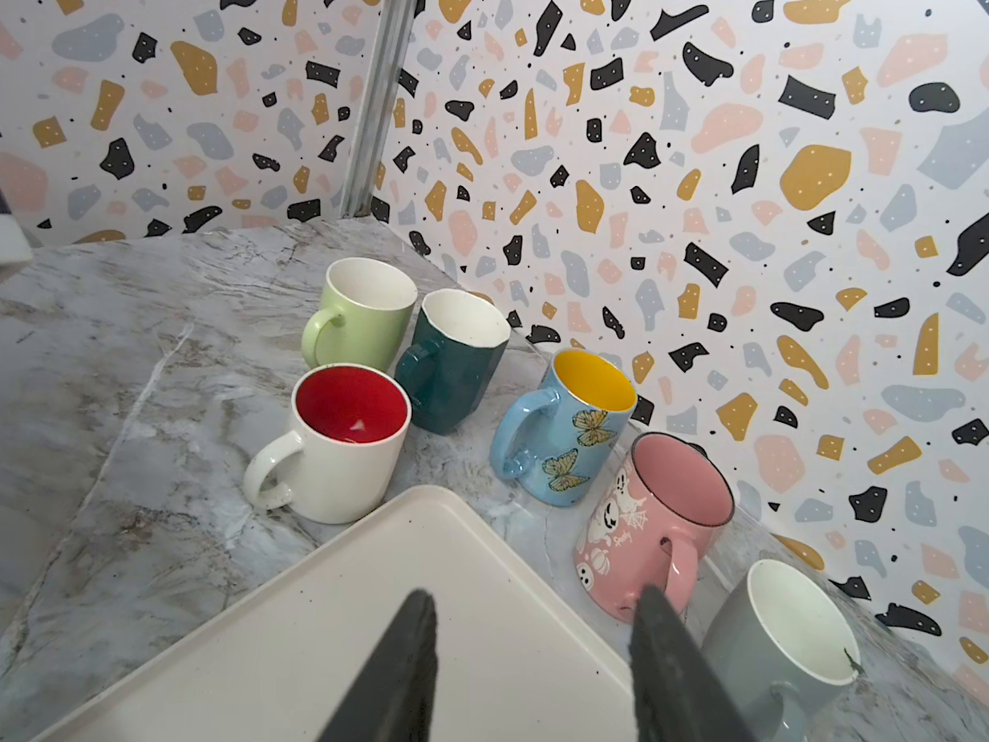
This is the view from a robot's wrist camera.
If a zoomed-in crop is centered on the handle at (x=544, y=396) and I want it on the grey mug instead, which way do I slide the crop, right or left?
right
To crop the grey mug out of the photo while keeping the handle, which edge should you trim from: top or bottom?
bottom
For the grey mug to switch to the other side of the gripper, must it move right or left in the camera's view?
left
